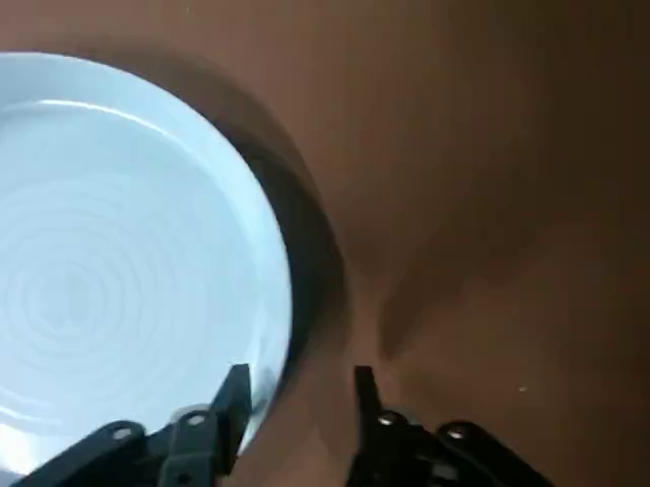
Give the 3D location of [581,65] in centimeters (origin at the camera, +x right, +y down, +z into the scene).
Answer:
(11.4, -8.1, 17.5)

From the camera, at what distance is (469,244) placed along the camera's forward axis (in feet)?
0.561

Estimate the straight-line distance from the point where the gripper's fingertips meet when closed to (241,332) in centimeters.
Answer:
3.3

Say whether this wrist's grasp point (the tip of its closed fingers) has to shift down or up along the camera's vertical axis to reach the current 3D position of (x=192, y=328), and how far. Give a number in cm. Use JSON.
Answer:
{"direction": "up", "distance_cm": 2.0}

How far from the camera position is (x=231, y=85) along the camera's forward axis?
0.160m

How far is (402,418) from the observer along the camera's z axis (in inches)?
4.15

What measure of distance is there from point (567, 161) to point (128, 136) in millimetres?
189

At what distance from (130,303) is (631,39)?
249 millimetres

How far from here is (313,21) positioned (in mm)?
163

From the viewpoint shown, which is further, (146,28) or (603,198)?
(603,198)

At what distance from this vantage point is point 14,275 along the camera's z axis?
16.5 centimetres

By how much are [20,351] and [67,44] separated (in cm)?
12.9

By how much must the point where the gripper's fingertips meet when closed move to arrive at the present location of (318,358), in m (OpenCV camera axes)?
(0.005, -0.007, 0.010)

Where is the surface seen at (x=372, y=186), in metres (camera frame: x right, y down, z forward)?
(0.019, -0.025, 0.167)

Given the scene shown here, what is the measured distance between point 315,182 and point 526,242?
97 mm

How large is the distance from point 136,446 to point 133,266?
8.4cm

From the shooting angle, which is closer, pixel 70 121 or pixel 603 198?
pixel 70 121

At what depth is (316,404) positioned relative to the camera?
6.52 inches

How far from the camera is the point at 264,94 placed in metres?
0.162

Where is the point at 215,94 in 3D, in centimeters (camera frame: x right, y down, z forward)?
(-4.5, -6.1, 16.0)

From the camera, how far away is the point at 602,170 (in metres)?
0.176

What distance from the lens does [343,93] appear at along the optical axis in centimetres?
16.5

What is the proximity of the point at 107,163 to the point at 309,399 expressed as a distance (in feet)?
0.420

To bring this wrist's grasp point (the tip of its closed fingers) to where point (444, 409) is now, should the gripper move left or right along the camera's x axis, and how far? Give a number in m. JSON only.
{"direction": "right", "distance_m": 0.060}
